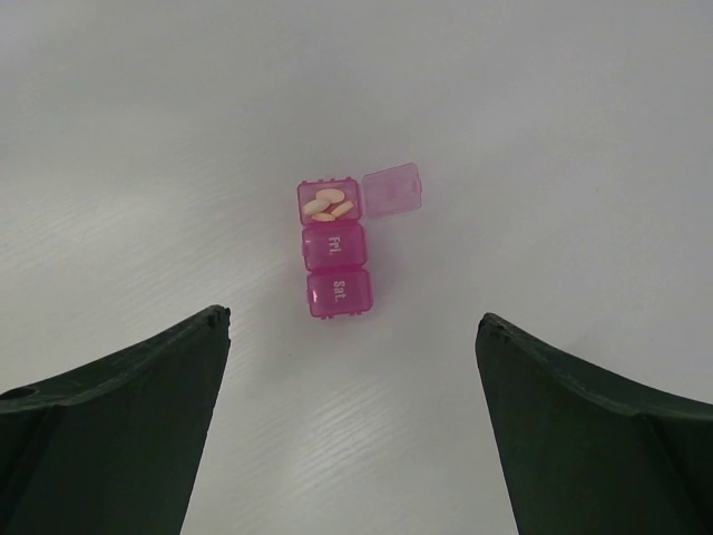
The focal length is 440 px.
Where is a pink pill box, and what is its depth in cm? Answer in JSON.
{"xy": [335, 251], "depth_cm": 26.9}
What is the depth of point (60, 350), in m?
0.267
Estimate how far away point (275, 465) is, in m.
0.279
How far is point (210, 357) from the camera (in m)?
0.131
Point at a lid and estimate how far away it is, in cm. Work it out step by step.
Pixel: (392, 190)
Edge pixels: (387, 169), (396, 213)
Size in the image = √((396 - 387)² + (213 - 169)²) = 45 px
True size ≈ 2.7 cm
Depth = focal length · true size / size in the image = 440 · 2.7 / 45 = 26.4 cm
